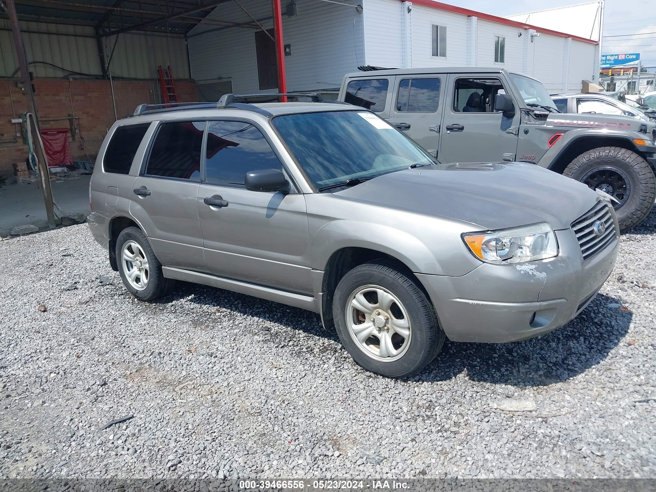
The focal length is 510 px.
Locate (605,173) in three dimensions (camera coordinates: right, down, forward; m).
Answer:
(3.49, -0.91, 6.48)

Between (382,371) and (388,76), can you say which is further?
(388,76)

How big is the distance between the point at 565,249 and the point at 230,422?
2.27m

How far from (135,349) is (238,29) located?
19210 mm

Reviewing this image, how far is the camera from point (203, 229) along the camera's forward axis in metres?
4.30

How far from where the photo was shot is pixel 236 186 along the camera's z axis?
161 inches

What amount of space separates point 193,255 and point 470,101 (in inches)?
177

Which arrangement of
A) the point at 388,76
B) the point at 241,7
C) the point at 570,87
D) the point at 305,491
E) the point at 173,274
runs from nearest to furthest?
the point at 305,491, the point at 173,274, the point at 388,76, the point at 241,7, the point at 570,87

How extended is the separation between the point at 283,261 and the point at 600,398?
2.24 metres

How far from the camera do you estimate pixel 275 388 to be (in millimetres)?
3490

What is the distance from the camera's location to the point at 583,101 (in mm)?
10852

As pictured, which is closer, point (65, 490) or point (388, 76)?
point (65, 490)

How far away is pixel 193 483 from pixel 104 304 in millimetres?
3187

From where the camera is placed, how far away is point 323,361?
3.80m

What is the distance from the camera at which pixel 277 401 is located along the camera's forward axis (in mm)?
3334

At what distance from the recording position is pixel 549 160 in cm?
651

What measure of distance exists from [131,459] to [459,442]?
1821 mm

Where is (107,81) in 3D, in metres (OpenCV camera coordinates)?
(-8.45, -6.31, 19.70)

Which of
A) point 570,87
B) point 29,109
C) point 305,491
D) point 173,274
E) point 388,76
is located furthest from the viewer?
point 570,87

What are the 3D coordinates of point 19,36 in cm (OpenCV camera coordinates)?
(-549, -373, 915)

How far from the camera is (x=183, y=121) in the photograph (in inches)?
182

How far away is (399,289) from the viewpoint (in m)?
3.21

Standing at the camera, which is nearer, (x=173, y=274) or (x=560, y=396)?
(x=560, y=396)
